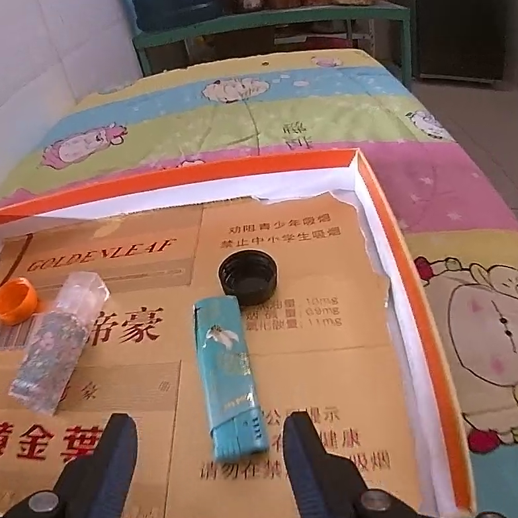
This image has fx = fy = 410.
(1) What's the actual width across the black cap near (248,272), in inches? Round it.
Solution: A grasp on the black cap near (248,272) requires a jaw opening of about 1 in.
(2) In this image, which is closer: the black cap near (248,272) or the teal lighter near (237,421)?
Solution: Weighing the black cap near (248,272) against the teal lighter near (237,421) for camera distance, the nearer is the teal lighter.
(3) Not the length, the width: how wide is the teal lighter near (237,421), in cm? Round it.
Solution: A gripper closing on the teal lighter near (237,421) needs an opening of about 2 cm.
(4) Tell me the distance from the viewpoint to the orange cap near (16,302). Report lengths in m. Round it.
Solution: The estimated depth of the orange cap near (16,302) from the camera is 0.24 m.
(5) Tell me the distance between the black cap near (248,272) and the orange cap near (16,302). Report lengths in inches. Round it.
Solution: The black cap near (248,272) and the orange cap near (16,302) are 6 in apart.
